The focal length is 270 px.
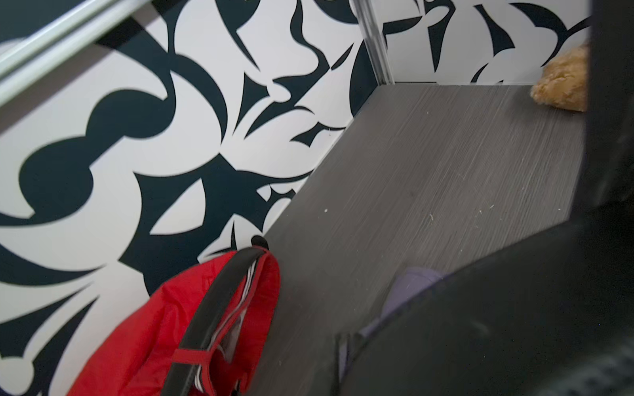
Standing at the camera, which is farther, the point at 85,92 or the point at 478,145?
the point at 478,145

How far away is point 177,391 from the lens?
30.3 centimetres

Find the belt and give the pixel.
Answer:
(527, 320)

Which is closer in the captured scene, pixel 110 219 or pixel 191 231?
pixel 110 219

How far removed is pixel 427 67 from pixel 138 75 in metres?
0.616

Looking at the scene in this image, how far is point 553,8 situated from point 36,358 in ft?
3.196

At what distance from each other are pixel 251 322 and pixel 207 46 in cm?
44.0

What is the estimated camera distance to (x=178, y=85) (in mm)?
462

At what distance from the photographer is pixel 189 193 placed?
0.512 m

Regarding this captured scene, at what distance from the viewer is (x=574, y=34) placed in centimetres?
43.7

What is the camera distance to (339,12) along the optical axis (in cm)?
65.3

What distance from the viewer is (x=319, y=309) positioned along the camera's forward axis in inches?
16.62

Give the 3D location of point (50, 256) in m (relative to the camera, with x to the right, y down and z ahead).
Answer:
(-0.372, 0.077, 0.404)

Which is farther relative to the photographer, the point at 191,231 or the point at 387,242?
the point at 191,231

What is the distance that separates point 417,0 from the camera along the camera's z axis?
0.571 meters

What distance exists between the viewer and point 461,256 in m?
0.364

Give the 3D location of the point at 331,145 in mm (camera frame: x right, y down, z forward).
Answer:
(43, -132, 717)

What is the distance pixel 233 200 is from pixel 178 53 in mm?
260
